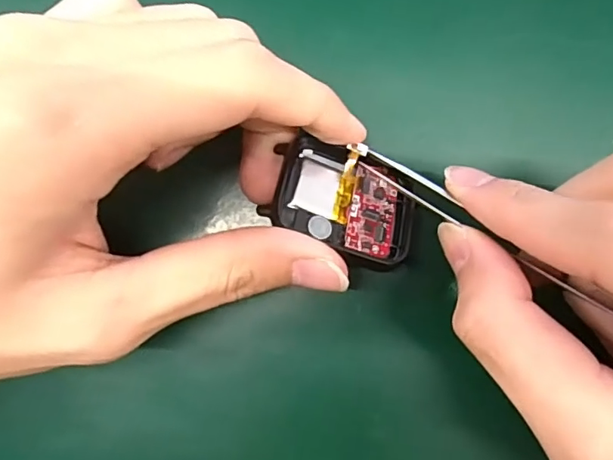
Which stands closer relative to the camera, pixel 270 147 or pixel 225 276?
pixel 225 276

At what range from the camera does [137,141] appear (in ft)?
0.369

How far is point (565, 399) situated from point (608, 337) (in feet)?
0.126

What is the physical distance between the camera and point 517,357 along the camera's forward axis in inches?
4.81

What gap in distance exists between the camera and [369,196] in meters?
0.161

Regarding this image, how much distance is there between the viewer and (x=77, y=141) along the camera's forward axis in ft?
0.345

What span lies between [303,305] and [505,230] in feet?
0.240

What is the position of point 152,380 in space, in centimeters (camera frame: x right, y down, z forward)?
(-5.0, 4.9, 17.2)

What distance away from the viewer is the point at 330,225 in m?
0.150

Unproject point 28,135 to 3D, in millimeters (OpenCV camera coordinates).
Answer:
(-53, -18, 102)

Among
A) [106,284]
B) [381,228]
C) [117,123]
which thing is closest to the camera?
[117,123]

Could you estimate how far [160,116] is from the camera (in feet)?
0.371

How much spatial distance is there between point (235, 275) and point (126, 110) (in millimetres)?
50

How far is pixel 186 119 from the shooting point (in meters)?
0.117

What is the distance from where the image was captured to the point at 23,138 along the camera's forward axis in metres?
0.102

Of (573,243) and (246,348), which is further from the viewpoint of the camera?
(246,348)

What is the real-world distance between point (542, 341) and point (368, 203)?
64mm

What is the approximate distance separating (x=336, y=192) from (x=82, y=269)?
7.3 cm

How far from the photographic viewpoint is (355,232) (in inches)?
6.07

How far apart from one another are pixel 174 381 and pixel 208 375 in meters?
0.011

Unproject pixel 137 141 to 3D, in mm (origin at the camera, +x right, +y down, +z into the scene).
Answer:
(-36, -19, 113)

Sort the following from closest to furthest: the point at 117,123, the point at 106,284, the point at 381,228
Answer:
1. the point at 117,123
2. the point at 106,284
3. the point at 381,228

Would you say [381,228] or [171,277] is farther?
[381,228]
